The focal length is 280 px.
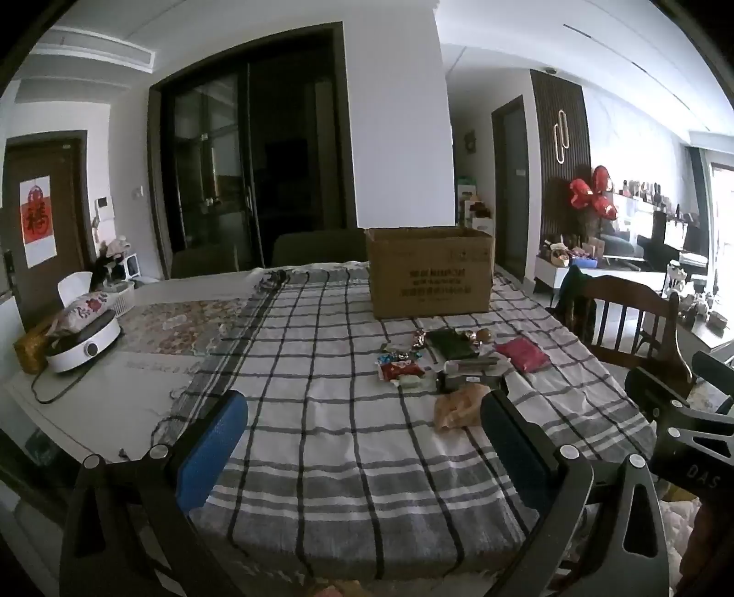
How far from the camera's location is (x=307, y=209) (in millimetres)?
1766

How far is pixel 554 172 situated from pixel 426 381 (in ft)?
8.866

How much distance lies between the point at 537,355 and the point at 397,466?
0.841 ft

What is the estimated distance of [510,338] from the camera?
0.425m

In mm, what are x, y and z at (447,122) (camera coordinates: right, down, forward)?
(485, -1105, 1325)

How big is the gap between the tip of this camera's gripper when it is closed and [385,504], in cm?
14.6

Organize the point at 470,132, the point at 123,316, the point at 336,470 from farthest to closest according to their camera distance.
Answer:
the point at 470,132
the point at 123,316
the point at 336,470

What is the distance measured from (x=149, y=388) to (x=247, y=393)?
0.191 meters

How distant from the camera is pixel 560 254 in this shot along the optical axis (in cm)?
196.1

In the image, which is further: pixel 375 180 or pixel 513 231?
pixel 513 231

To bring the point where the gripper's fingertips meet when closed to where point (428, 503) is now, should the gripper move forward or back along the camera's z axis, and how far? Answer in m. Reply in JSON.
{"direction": "forward", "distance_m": 0.065}

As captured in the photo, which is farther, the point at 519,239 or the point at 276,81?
the point at 519,239

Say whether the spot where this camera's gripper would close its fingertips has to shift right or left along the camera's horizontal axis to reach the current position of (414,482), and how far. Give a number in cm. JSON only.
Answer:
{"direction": "right", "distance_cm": 4.5}

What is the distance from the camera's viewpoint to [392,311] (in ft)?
1.693

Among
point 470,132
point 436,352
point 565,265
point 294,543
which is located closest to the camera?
point 294,543

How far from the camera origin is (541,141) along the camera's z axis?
184.8 cm

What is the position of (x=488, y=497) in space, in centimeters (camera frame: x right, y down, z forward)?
(10.7, 16.0, 18.9)

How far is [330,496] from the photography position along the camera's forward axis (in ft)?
0.685

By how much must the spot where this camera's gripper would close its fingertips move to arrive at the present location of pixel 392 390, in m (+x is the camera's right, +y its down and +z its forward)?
(0.035, 0.062, 0.212)

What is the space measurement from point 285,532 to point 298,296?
1.822 feet

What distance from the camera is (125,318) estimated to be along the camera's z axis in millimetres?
641

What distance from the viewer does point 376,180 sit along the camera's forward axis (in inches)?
58.83

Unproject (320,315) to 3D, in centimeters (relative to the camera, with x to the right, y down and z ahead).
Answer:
(-8.7, 0.7, 56.3)

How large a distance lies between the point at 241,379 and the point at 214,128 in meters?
1.947

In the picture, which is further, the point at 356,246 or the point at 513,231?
the point at 513,231

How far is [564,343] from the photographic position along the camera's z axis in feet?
1.259

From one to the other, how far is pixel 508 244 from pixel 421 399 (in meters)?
3.396
